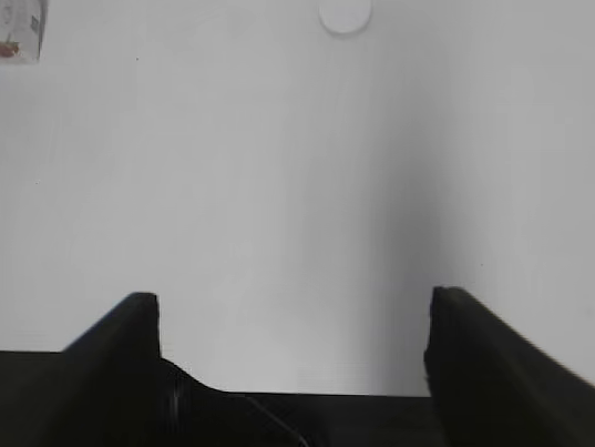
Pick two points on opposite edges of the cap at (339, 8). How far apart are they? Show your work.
True size ≈ 3.9 cm
Edges: (318, 8), (371, 8)
Size in the image = 371 - 318 = 53 px
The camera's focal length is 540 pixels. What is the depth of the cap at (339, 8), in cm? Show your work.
Distance = focal length · true size / size in the image = 540 · 3.9 / 53 = 39.7 cm
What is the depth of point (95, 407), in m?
0.088
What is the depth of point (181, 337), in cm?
39.1
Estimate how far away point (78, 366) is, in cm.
8.7
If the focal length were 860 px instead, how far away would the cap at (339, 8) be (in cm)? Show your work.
Distance = focal length · true size / size in the image = 860 · 3.9 / 53 = 63.3 cm
